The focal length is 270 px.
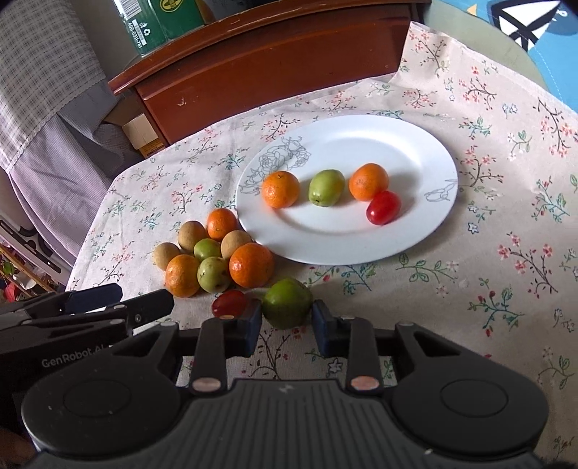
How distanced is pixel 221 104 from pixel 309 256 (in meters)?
0.31

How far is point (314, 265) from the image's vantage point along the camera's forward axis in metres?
0.20

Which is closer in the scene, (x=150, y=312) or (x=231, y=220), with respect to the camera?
(x=150, y=312)

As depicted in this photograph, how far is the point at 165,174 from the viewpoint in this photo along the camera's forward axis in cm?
37.3

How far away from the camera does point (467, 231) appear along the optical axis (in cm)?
17.1

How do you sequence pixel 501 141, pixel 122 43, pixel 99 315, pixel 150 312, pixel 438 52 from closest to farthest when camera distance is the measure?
pixel 99 315 < pixel 150 312 < pixel 501 141 < pixel 438 52 < pixel 122 43

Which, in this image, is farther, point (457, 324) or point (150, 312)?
point (150, 312)

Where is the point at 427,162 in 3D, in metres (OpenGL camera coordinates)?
(0.131, 0.074, -0.216)

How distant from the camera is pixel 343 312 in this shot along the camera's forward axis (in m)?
0.17

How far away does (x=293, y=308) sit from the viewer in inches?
5.53

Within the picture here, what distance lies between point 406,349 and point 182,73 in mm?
421

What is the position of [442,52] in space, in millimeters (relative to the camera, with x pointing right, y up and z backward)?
(207, 252, -242)

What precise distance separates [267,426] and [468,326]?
0.15 metres

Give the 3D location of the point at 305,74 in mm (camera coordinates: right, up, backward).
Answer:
(30, 249, -340)

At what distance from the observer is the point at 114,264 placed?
0.28 meters

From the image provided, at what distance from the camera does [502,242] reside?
0.506ft

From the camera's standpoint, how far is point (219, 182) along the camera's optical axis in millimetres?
300

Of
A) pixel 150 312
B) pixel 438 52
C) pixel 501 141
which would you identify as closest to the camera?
pixel 150 312

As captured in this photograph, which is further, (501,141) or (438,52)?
(438,52)

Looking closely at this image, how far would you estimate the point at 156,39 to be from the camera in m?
0.26

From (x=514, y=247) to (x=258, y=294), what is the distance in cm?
20.1

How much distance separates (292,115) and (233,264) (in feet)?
0.80

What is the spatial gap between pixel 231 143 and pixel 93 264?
25.7cm
